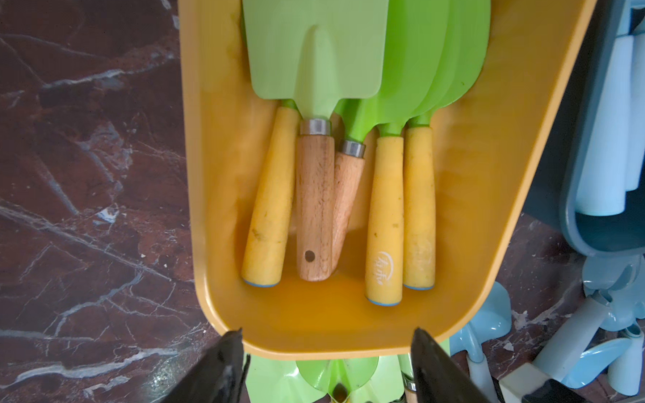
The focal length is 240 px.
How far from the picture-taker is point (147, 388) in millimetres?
207

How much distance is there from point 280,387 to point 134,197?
18.4cm

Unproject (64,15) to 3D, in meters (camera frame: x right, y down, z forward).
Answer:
(-0.135, -0.091, 0.130)

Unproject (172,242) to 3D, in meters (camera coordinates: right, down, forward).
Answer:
(-0.106, 0.027, 0.174)

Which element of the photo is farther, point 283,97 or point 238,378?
point 283,97

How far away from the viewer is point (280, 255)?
0.15 metres

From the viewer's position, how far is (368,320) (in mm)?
157

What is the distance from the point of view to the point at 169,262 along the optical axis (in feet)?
0.58

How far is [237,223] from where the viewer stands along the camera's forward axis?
152 mm

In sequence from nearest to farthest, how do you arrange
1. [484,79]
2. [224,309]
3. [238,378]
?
1. [238,378]
2. [224,309]
3. [484,79]

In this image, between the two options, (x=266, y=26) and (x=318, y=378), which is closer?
(x=266, y=26)

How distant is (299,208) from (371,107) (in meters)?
0.07

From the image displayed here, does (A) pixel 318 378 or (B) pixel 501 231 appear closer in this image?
(B) pixel 501 231

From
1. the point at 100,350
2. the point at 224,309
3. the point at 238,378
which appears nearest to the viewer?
the point at 238,378

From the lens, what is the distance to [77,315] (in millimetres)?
178

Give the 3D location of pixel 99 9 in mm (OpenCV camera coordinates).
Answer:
(-118, -95, 132)

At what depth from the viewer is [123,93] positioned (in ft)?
0.47

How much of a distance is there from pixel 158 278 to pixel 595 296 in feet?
1.31

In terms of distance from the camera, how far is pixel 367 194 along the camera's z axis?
17.9cm

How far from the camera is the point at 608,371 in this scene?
303mm

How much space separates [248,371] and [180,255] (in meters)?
0.12

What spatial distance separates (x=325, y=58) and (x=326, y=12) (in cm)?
1.9

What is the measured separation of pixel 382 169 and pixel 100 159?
0.17 metres
